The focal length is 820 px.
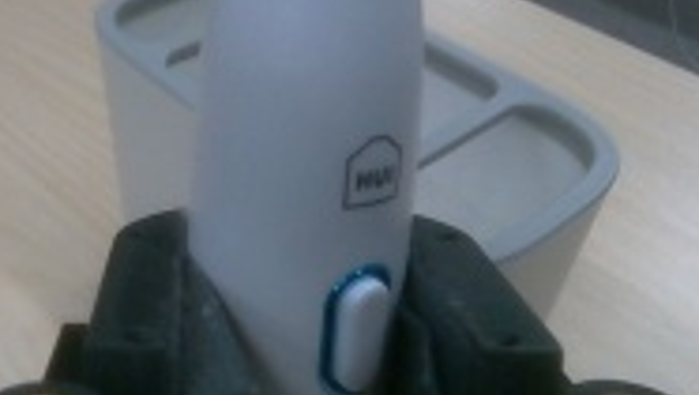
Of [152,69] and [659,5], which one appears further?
[659,5]

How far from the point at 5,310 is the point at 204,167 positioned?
0.235 metres

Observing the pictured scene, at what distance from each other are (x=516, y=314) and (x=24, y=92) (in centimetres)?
35.8

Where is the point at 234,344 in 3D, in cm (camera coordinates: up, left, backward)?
(-1.6, 1.2, -8.7)

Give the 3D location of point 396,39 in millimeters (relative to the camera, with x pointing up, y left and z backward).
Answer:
(15, -4, -81)

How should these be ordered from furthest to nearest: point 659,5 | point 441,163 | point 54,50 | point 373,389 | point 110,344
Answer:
point 659,5 > point 54,50 > point 441,163 > point 373,389 > point 110,344

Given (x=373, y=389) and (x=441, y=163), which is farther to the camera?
(x=441, y=163)

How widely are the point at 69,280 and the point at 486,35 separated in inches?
10.59

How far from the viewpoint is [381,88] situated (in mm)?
81

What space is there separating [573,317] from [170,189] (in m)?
0.162

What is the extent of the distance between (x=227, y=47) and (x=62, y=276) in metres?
0.248

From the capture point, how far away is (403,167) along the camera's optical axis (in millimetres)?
86

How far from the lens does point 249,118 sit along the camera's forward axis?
80 mm

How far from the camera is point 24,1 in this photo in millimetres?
450

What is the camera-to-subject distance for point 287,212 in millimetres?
82

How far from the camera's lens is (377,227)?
0.282 feet

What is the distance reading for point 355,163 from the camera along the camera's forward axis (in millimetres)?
82

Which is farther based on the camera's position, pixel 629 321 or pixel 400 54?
pixel 629 321

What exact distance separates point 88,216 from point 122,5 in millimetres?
116

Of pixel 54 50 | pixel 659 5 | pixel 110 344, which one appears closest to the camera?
pixel 110 344

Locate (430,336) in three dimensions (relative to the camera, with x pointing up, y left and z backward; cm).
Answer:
(-1.4, -0.8, -8.6)

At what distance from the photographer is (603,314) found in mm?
321

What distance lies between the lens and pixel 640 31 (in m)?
1.787
